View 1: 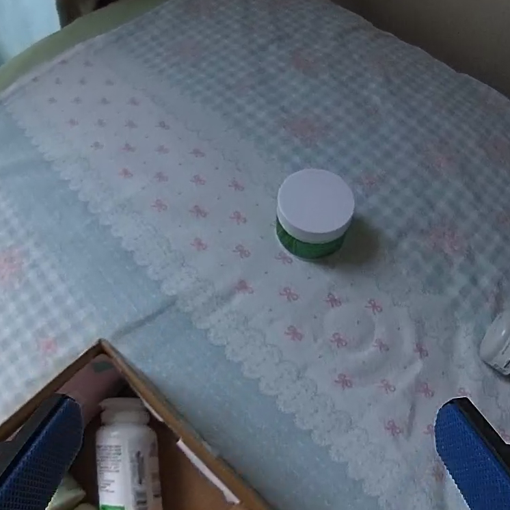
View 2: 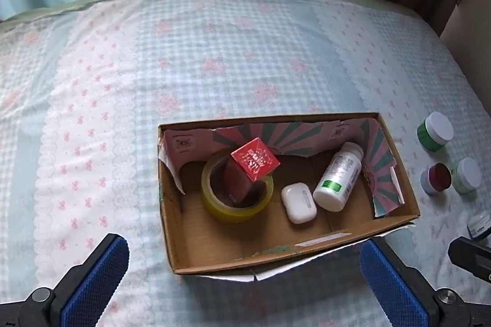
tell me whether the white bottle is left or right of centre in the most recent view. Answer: Right
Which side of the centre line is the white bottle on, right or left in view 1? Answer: Left
